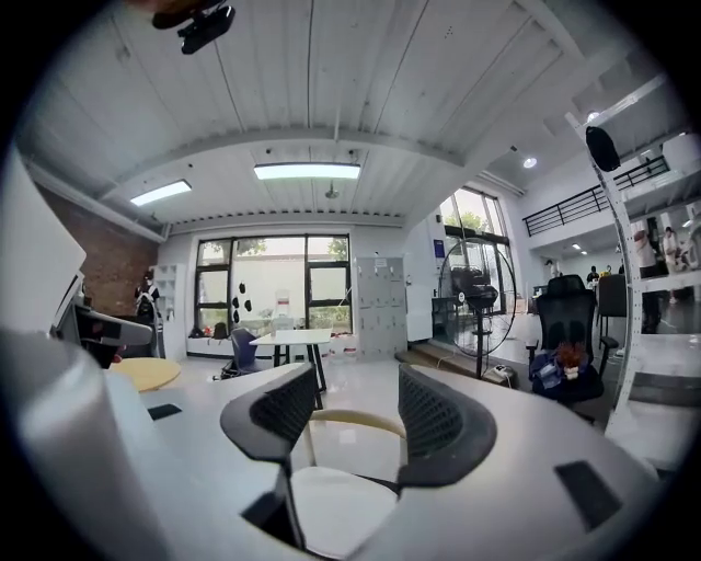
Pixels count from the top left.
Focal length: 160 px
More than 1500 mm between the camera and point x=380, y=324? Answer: yes
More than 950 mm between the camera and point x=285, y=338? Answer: yes
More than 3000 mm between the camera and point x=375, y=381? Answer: no
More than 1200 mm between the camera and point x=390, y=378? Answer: yes
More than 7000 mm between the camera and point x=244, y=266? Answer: no
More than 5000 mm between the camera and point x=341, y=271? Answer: no
